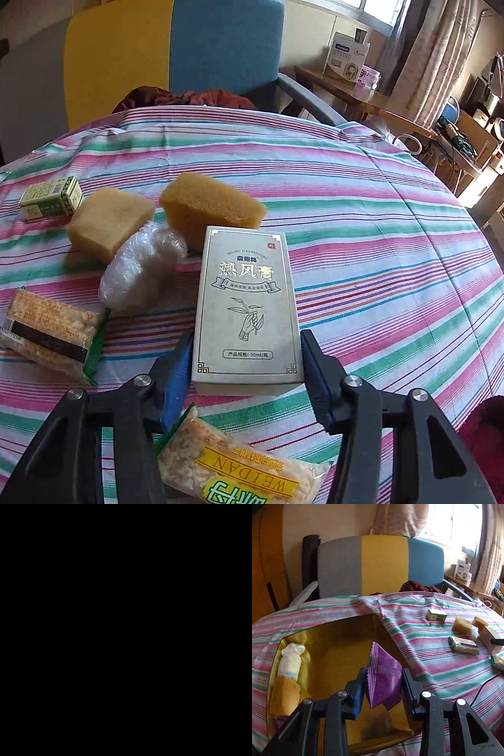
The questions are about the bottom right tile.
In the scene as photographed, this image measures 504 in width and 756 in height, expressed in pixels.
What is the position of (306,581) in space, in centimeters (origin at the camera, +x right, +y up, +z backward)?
(-64.5, 45.0, -86.9)

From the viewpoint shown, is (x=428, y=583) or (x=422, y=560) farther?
(x=428, y=583)

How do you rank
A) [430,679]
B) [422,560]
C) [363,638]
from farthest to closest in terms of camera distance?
[422,560]
[363,638]
[430,679]

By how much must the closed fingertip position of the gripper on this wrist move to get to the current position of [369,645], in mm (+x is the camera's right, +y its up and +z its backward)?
(-25, 8, -160)

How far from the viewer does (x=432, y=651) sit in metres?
0.271

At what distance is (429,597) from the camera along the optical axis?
46.7 centimetres

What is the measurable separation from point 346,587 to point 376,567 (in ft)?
0.959

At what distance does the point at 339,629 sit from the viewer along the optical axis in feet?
0.982

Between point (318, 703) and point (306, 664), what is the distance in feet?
0.722

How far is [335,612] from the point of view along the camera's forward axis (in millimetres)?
405

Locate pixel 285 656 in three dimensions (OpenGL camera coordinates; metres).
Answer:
(-0.214, -0.056, -0.207)

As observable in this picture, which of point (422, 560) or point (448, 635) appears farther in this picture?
point (422, 560)

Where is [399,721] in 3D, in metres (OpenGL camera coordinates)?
(0.035, -0.152, -0.152)

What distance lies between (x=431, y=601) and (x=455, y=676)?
32.8cm

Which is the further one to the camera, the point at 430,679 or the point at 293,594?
the point at 293,594

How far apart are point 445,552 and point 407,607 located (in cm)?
122.4

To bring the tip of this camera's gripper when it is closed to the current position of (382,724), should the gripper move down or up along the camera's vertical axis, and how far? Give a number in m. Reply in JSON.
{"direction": "down", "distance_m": 0.109}

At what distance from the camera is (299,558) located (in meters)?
0.869

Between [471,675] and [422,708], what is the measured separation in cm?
25.4

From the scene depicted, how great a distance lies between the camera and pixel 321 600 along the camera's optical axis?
1.477 ft

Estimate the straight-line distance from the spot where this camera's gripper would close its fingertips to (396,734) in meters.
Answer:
0.123

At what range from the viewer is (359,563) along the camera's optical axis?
81.8 cm

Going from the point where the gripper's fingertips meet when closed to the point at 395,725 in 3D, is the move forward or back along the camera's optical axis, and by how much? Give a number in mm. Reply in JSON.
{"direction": "forward", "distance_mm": 21}

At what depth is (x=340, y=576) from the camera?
0.851 metres

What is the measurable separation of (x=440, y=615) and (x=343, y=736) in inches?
16.17

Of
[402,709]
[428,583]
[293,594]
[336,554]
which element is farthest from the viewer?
[293,594]

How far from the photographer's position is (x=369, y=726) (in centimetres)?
14.8
